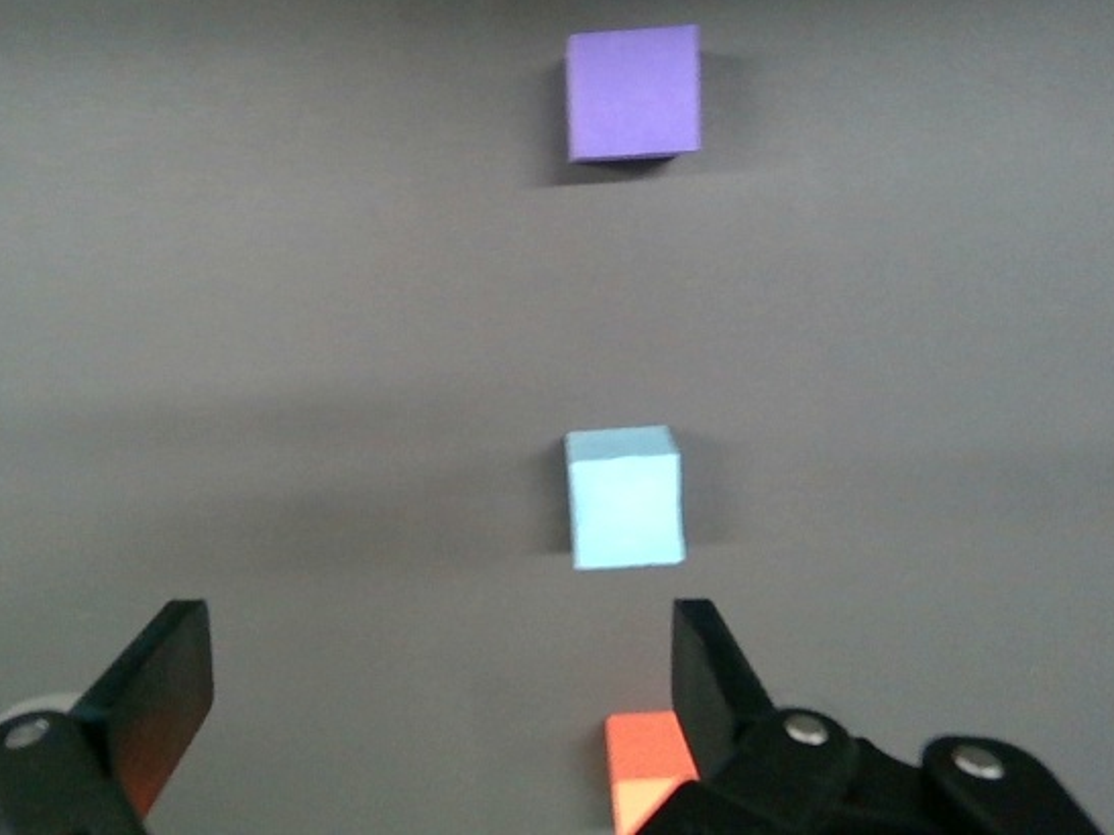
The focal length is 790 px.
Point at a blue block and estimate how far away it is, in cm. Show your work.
Position in the image: (624, 497)
Edge pixels: (569, 501), (681, 495)
Size in the image = sqrt((681 - 569)**2 + (501 - 495)**2) = 112 px
Real size ~ 5.9 cm
Depth = focal length * real size / size in the image = 790 * 5.9 / 112 = 41.6 cm
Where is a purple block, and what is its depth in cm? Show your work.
Position in the image: (630, 94)
Edge pixels: (565, 94), (701, 94)
Size in the image = 701 - 565 = 136 px
Real size ~ 6.7 cm
Depth = focal length * real size / size in the image = 790 * 6.7 / 136 = 38.9 cm
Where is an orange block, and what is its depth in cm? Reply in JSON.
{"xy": [646, 768], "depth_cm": 46.9}
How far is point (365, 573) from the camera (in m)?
0.510
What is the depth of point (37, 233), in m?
0.485
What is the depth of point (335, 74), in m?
0.455
